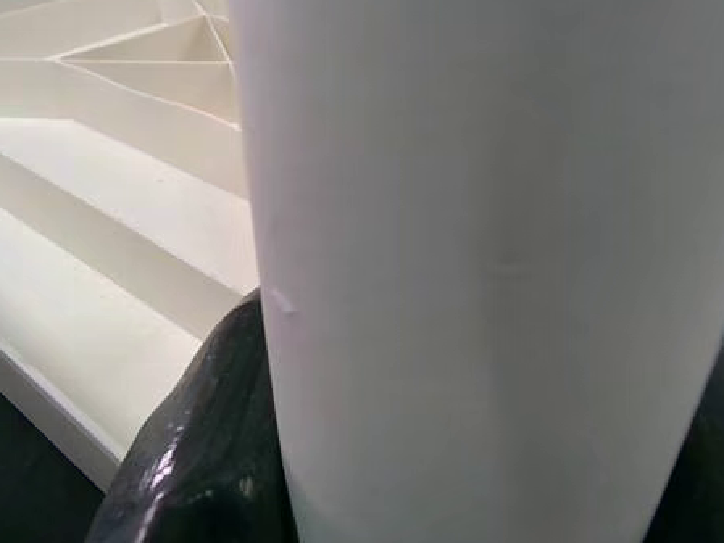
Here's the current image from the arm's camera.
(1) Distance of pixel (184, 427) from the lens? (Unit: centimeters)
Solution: 6.1 centimeters.
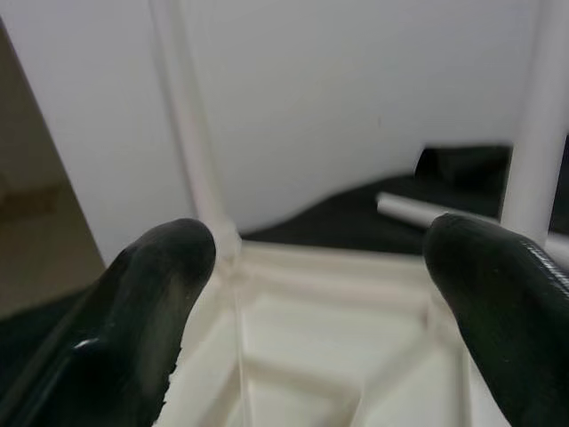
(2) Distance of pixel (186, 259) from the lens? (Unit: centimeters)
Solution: 8.5 centimeters.
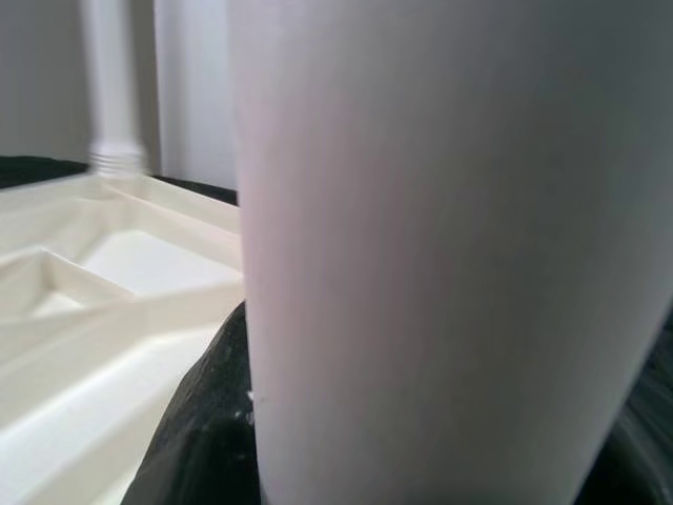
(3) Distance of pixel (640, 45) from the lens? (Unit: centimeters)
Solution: 4.1 centimeters.
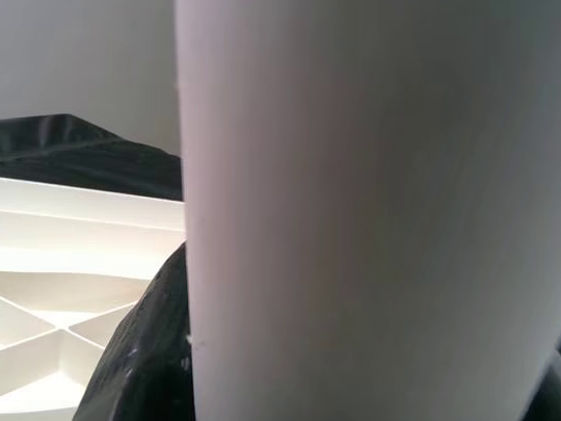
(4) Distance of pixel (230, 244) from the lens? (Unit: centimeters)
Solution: 5.8 centimeters.
